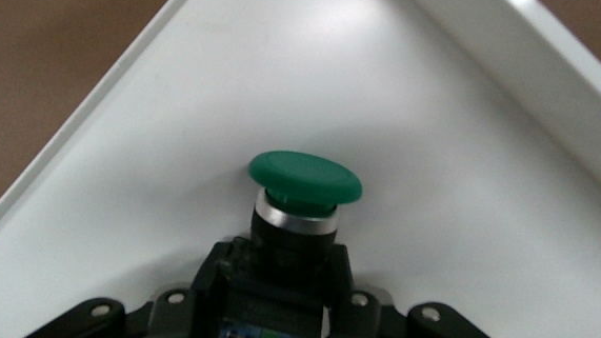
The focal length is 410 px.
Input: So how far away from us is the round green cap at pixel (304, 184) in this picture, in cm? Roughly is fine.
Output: ~15 centimetres
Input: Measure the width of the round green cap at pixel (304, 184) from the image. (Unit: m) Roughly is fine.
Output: ~0.02 metres
